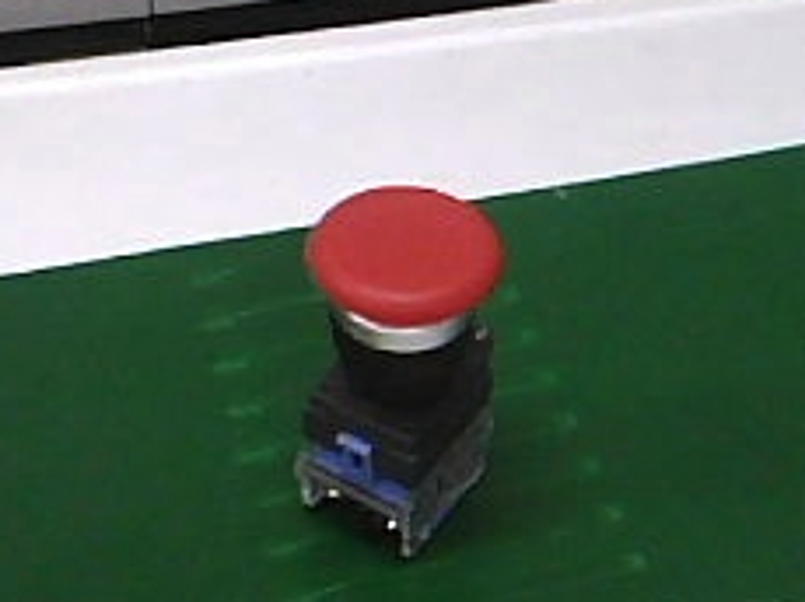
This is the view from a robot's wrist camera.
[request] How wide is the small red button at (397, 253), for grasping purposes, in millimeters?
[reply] approx. 38 mm
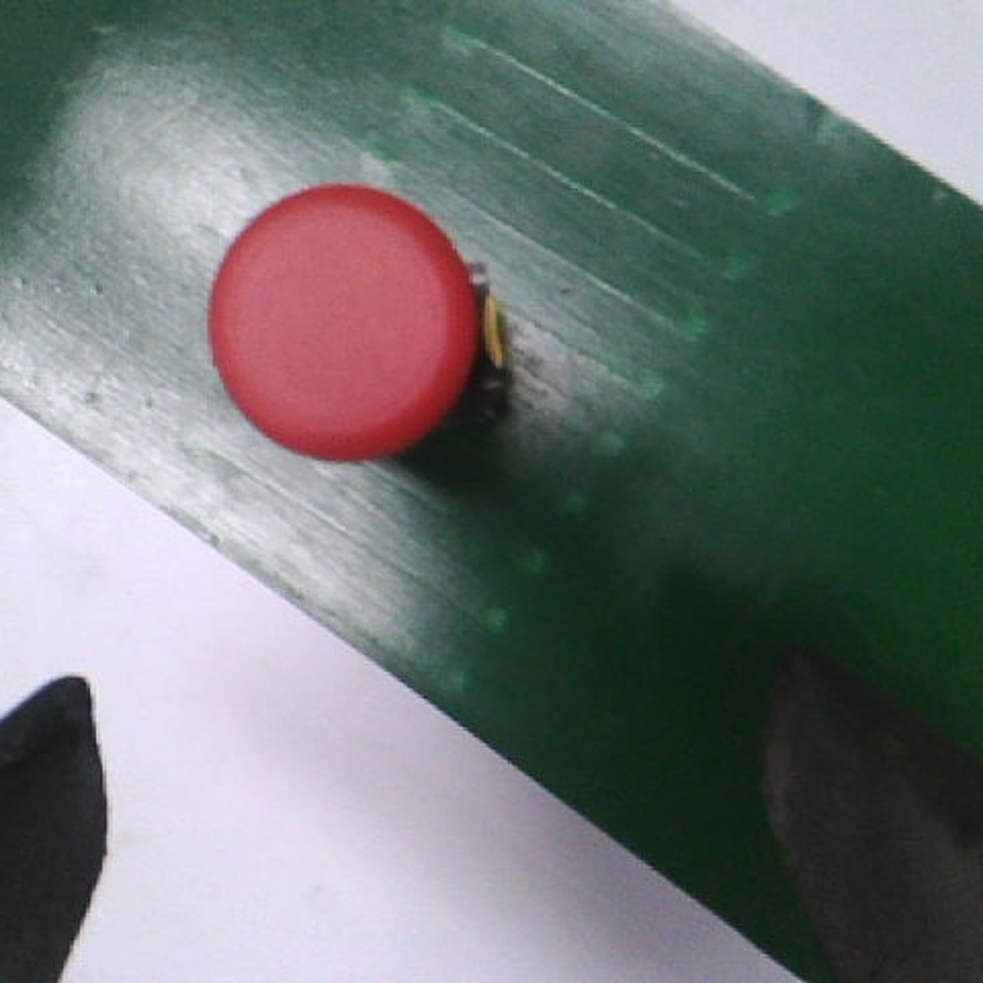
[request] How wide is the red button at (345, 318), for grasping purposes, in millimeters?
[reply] approx. 33 mm
